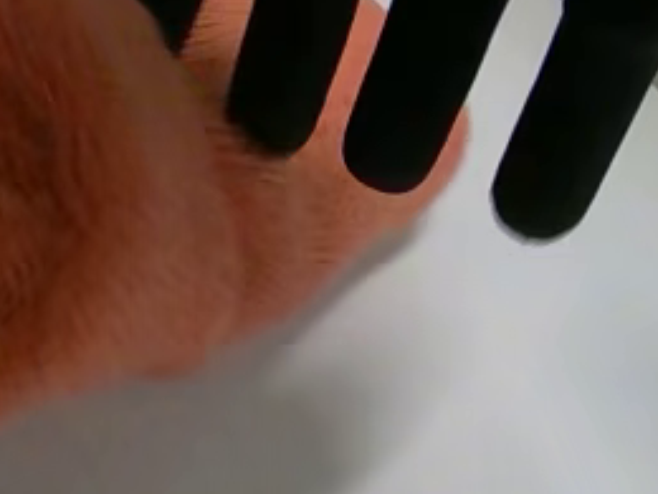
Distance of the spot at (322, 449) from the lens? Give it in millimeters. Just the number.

194

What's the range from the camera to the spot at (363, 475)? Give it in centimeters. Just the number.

19.7

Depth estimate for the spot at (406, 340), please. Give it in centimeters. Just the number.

24.0

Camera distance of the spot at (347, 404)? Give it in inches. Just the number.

8.3

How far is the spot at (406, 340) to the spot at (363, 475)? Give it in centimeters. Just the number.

5.0

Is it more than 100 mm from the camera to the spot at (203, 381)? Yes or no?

yes

